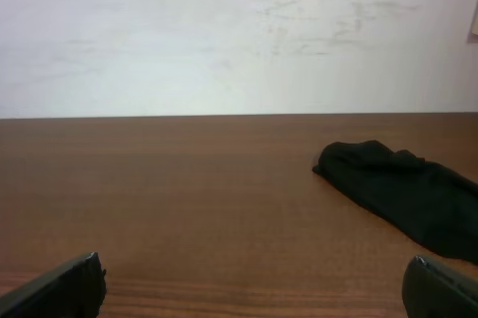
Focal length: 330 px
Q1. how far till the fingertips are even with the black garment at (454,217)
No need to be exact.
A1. 20 cm

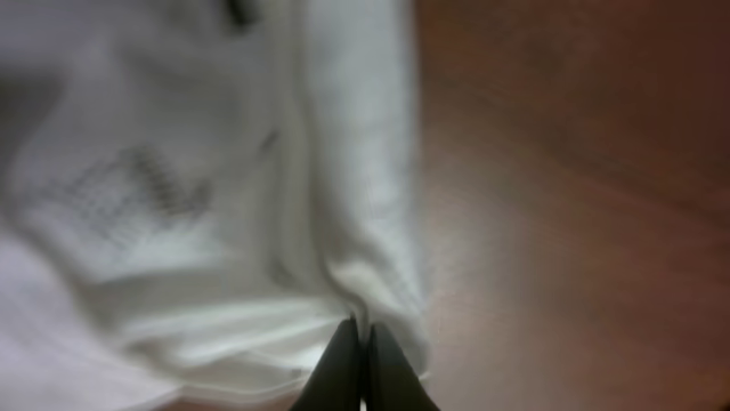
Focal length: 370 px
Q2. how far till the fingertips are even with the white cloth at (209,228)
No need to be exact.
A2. 4 cm

